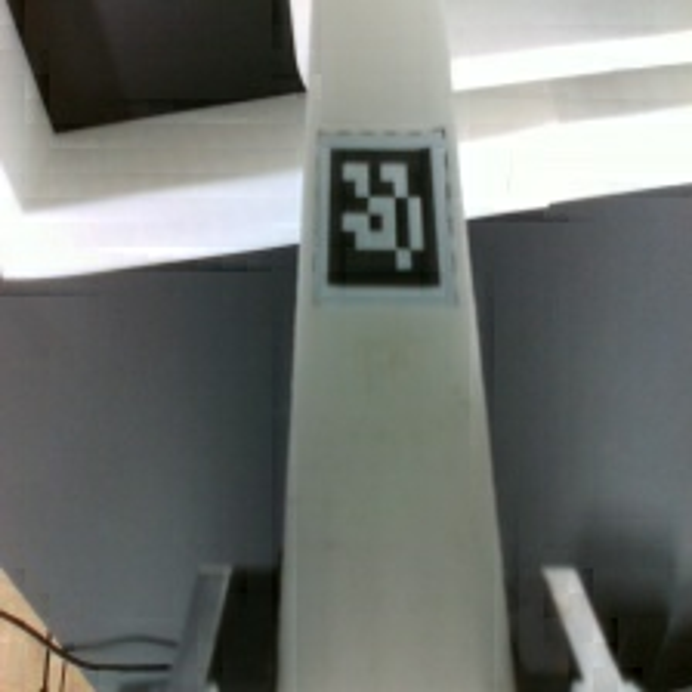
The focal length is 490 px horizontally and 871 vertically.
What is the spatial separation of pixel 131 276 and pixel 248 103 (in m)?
0.088

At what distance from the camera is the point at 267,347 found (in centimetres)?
26.6

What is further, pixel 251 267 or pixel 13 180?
pixel 251 267

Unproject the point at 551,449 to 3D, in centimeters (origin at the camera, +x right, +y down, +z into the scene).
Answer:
(12.6, 3.8, 30.6)

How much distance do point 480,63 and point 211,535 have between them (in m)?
0.264

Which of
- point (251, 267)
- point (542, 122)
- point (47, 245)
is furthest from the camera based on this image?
point (251, 267)

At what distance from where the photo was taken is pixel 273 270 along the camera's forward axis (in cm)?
24.3

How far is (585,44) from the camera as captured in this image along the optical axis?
178 millimetres

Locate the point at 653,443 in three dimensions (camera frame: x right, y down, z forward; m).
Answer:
(0.187, 0.036, 0.303)

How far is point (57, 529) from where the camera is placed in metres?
0.346

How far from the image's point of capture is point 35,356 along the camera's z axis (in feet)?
0.885

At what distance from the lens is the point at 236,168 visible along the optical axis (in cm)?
18.7

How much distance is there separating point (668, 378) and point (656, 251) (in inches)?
2.47

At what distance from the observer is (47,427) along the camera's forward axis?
0.974 ft

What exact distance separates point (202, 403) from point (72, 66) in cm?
12.5

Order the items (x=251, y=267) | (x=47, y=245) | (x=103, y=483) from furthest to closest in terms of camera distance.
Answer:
(x=103, y=483), (x=251, y=267), (x=47, y=245)

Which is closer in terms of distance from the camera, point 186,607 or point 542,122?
point 542,122

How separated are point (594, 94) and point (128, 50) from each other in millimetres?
175

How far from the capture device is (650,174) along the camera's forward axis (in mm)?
183

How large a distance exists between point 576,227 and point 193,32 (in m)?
0.176

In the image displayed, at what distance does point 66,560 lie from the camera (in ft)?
1.197

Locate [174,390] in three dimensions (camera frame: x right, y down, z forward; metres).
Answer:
(-0.102, 0.016, 0.282)

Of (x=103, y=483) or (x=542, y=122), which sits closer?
(x=542, y=122)
